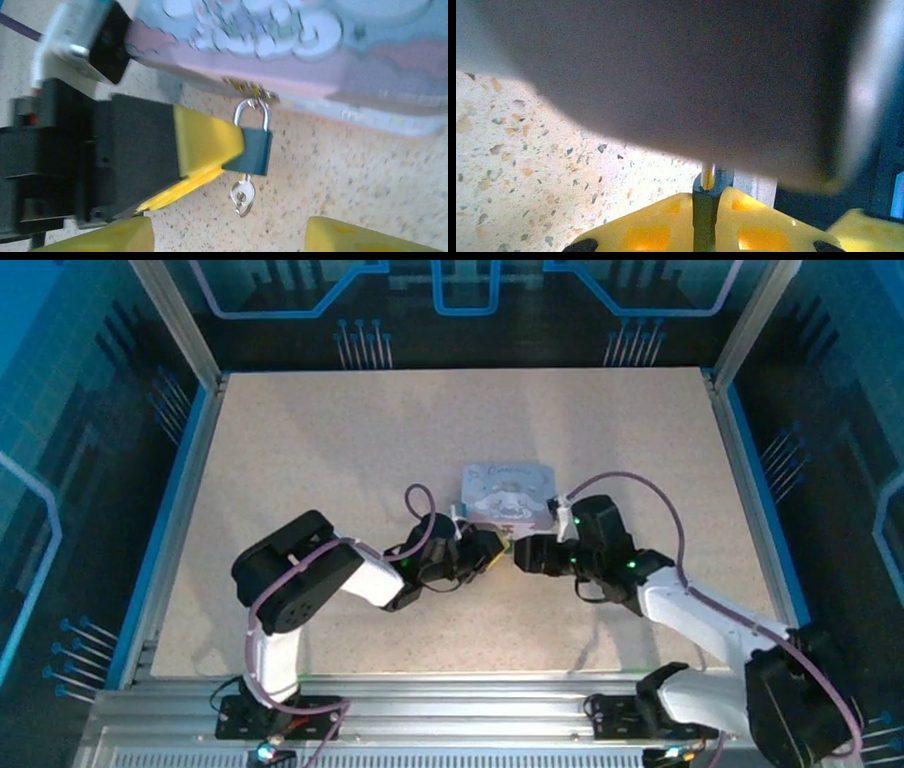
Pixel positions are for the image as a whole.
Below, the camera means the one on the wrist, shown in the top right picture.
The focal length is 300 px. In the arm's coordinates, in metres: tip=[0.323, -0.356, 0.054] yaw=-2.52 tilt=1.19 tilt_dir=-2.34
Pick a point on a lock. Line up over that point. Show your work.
Lock: pixel (704, 202)
Spot straight below the gripper: (600, 179)
Offset right in the picture ≈ -0.009 m, ignoring height (the point only appears right of the landing spot because of the viewpoint)
Offset up in the picture ≈ 0.009 m, ignoring height (the point only appears below the landing spot because of the viewpoint)
Picture right, in the arm's axes = (cos(yaw), sin(yaw)) = (cos(-2.52), sin(-2.52)) = (-0.813, -0.582)
Picture up, in the arm's axes = (-sin(yaw), cos(yaw)) = (0.582, -0.813)
Move = offset right × picture right + offset up × picture up = -0.009 × (-0.813, -0.582) + 0.009 × (0.582, -0.813) = (0.013, -0.002) m
Goal = tip + move = (0.323, -0.356) + (0.013, -0.002) = (0.336, -0.358) m
Distance to move = √(0.013² + (-0.002)²) = 0.013 m
Lined up already (within 0.02 m)? 0.013 < 0.02, so yes
